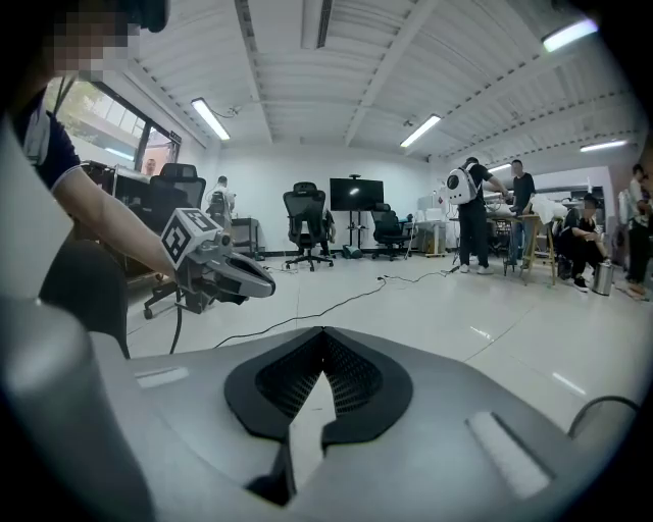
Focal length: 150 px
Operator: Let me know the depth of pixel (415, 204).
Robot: 3.71 metres
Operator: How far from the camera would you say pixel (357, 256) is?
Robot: 3.06 metres
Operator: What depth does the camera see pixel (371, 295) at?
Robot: 1.12 metres
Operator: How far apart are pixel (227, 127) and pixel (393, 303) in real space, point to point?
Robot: 4.17 metres
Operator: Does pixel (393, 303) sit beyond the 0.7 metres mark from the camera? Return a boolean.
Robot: True
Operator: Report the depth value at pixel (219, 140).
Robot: 2.70 metres
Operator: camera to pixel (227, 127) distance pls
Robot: 2.32 metres
